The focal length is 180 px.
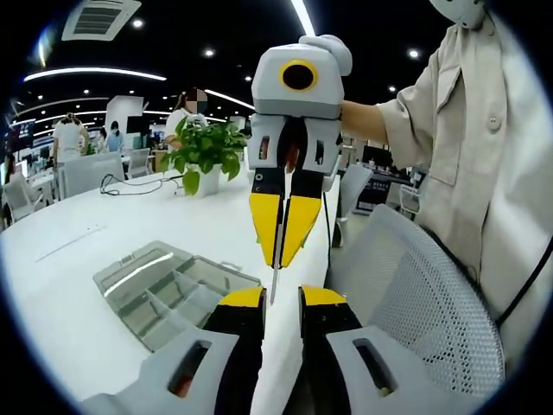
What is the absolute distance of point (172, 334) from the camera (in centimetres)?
15.3

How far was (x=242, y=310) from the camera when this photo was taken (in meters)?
0.076

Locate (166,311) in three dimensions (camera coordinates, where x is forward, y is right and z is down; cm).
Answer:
(15.0, -12.9, 11.8)

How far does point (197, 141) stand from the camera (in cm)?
59.2

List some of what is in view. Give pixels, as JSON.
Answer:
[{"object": "thin clear divider", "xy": [274, 281]}, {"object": "white mesh chair", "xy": [414, 286]}]

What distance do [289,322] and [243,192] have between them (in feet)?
2.086

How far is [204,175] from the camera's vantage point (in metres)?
0.639

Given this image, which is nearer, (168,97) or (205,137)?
(205,137)

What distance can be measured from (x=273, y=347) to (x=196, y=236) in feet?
1.007

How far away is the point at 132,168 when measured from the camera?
2.076 m

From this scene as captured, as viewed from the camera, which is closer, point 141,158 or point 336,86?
point 336,86

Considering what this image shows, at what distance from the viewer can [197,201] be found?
2.018 ft

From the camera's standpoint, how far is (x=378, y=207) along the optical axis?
280 millimetres

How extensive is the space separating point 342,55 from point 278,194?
13.2 centimetres

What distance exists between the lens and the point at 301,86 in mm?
117

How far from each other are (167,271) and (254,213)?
21.7 cm

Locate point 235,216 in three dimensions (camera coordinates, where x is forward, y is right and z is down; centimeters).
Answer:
(53.1, -13.5, 2.9)

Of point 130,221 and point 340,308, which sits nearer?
point 340,308
